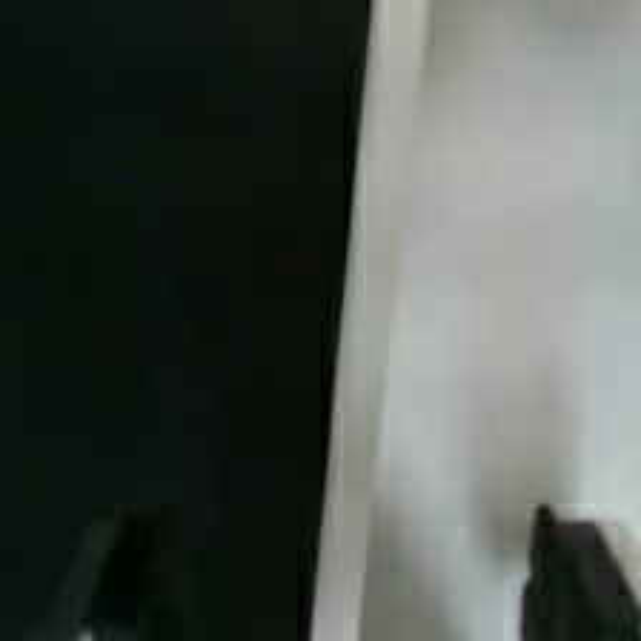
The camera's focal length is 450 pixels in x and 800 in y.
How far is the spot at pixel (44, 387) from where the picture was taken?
Close to 9.9 centimetres.
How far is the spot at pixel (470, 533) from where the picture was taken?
Close to 9.1 centimetres.
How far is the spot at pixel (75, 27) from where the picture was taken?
Close to 8.8 centimetres.
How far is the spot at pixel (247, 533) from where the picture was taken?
Close to 9.8 centimetres.
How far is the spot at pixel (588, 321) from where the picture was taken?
Close to 8.4 centimetres.
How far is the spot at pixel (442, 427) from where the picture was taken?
Close to 8.9 centimetres.
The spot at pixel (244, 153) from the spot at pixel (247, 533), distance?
4.6 centimetres or so.
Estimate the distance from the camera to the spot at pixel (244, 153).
It's 8.7 centimetres away.
